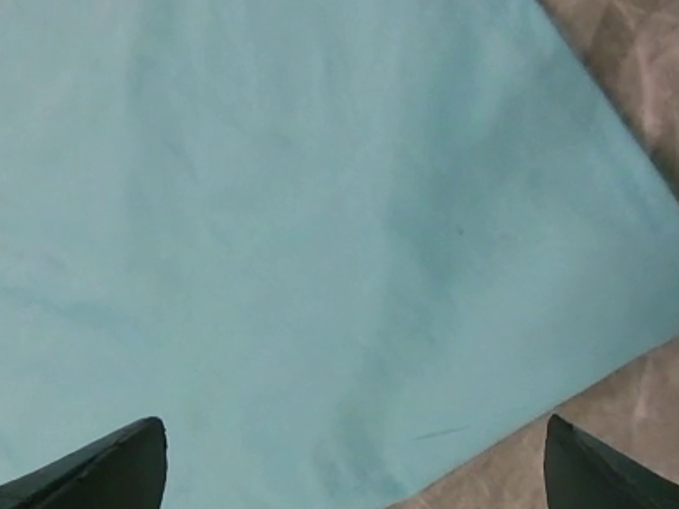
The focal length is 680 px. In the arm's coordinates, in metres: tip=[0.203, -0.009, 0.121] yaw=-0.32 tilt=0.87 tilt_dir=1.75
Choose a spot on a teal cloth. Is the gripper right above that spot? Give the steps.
Teal cloth: at (306, 203)
Going straight down, the gripper lands at: (520, 364)
Gap right in the picture ≈ -0.095 m
Gap up in the picture ≈ 0.062 m
Picture right, in the arm's axes = (cos(yaw), sin(yaw)) = (cos(-0.32), sin(-0.32)) = (0.949, -0.315)
Picture up, in the arm's axes = (-sin(yaw), cos(yaw)) = (0.315, 0.949)
Move = gap right · picture right + gap up · picture up = -0.095 · (0.949, -0.315) + 0.062 · (0.315, 0.949) = (-0.071, 0.089) m
New position = tip + move = (0.203, -0.009) + (-0.071, 0.089) = (0.132, 0.080) m
Distance to move = √((-0.071)² + 0.089²) = 0.114 m
Lined up (within 0.02 m)? 0.114 ≥ 0.02, so no
